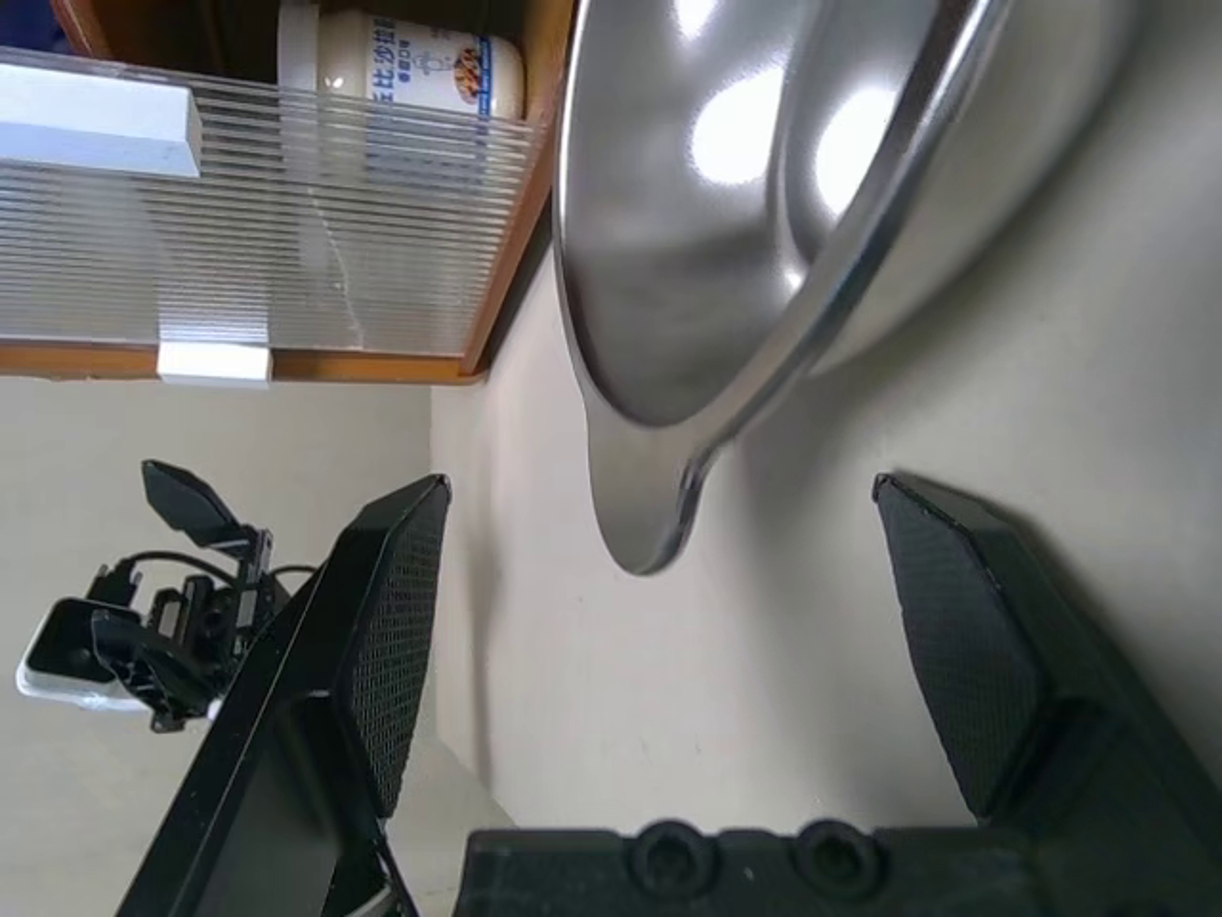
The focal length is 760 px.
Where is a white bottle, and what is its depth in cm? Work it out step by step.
Location: (358, 56)
Endpoints: (280, 43), (522, 77)
Apparent size = sqrt((522 - 280)^2 + (77 - 43)^2) = 244 px
Physical size ≈ 8.9 cm
Distance from the camera = focal length * physical size / apparent size = 760 * 8.9 / 244 = 27.7 cm
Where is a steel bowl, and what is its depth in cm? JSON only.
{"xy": [783, 170], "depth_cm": 15.9}
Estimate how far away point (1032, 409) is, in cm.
9.8
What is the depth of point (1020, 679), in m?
0.07
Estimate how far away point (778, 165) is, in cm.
16.0
